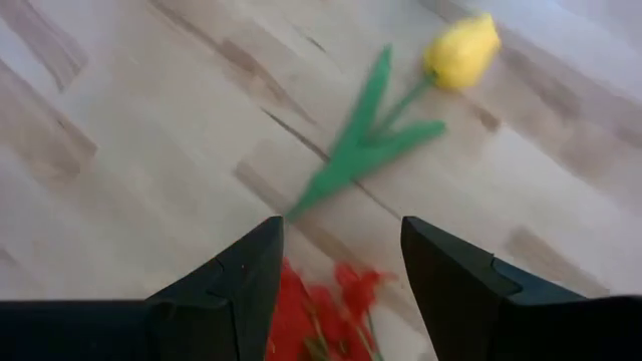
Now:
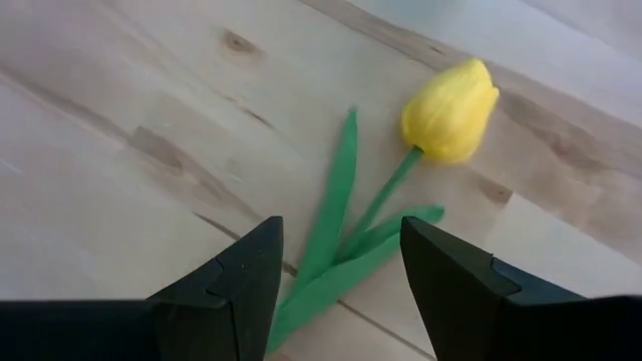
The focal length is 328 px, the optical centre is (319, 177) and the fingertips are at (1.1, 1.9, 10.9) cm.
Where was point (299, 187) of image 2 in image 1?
[340, 96]
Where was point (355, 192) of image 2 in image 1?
[382, 102]
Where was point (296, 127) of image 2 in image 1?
[344, 54]
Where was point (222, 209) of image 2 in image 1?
[281, 108]
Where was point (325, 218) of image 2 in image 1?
[357, 118]
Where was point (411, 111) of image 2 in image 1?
[431, 44]
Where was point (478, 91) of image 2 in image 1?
[483, 34]
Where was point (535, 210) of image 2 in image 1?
[518, 138]
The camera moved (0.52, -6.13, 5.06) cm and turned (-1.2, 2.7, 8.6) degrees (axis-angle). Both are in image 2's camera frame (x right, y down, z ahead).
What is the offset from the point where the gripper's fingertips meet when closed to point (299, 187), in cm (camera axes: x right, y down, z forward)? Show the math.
In image 1: (340, 96)
Lens distortion: small
Without the rotation = (340, 96) rotated by (1.2, -2.7, -8.6) degrees = (312, 88)
Parallax in y = 88 - 187 = -99 px
Pixels from centre = 88 - 177 = -89 px
Depth = (focal length × move down - pixels from centre × move ahead) / parallax = (328 × (-6.13) - (-89) × 5.06) / (-99) = (-2010.64 - (-450.34)) / (-99) = -1560.3 / (-99) = 15.8 cm
Right of the camera = (x - centre x) × depth / focal length = (299 - 319) × 15.8 / 328 = -1.0 cm
Down from the camera = (y - centre y) × depth / focal length = (187 - 177) × 15.8 / 328 = 0.5 cm
Offset = (right, down, depth) - fingertips = (-1.0, 0.5, 15.8) - (1.1, 1.9, 10.9) = (-2.1, -1.4, 4.9) cm
Between the fingers? no
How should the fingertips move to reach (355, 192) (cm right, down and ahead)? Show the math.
In image 1: (382, 102)
Lens distortion: small
Without the rotation = (382, 102) rotated by (1.2, -2.7, -8.6) degrees = (354, 88)
Parallax in y = 88 - 192 = -104 px
Pixels from centre = 88 - 177 = -89 px
Depth = (focal length × move down - pixels from centre × move ahead) / parallax = (328 × (-6.13) - (-89) × 5.06) / (-104) = (-2010.64 - (-450.34)) / (-104) = -1560.3 / (-104) = 15.0 cm
Right of the camera = (x - centre x) × depth / focal length = (355 - 319) × 15.0 / 328 = 1.6 cm
Down from the camera = (y - centre y) × depth / focal length = (192 - 177) × 15.0 / 328 = 0.7 cm
Offset = (right, down, depth) - fingertips = (1.6, 0.7, 15.0) - (1.1, 1.9, 10.9) = (0.5, -1.2, 4.1) cm
Between the fingers? no
